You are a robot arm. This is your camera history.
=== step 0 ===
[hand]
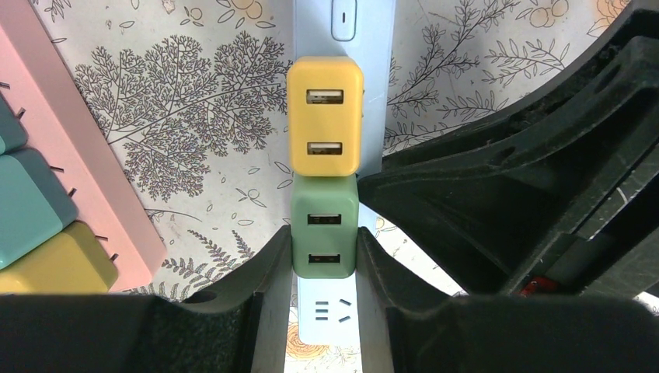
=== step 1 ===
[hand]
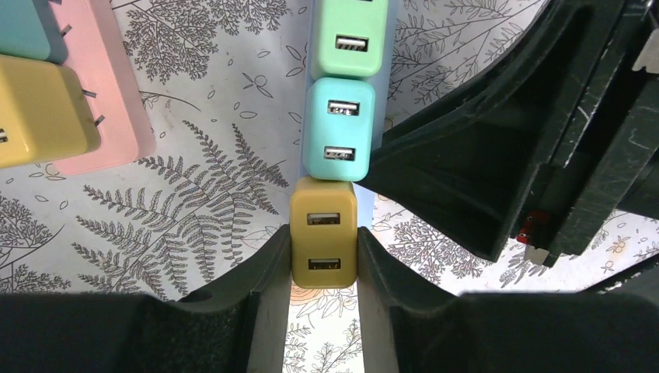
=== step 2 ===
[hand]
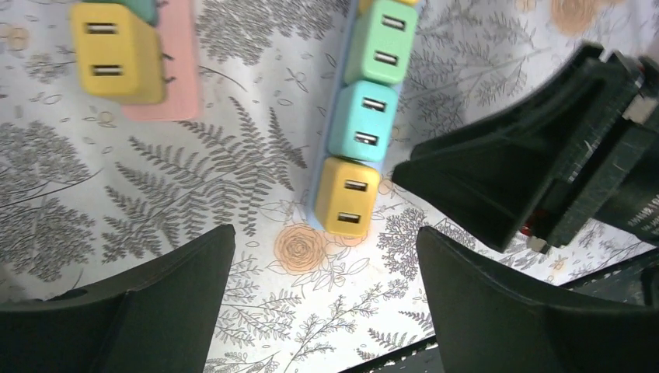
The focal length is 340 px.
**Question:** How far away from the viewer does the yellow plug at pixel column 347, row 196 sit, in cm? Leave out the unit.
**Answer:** 18.0

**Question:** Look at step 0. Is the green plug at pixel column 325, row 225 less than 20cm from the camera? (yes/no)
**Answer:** yes

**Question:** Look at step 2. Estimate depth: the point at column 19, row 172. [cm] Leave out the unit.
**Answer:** 21.3

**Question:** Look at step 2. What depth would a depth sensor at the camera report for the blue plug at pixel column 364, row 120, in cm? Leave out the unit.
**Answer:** 17.4

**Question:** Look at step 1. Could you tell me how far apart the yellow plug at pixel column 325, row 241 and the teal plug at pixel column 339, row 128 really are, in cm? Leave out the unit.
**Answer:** 4.4

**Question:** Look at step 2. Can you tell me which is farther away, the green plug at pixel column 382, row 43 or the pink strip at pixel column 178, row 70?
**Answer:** pink strip

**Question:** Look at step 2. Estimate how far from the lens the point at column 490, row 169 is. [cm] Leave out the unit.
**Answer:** 18.1

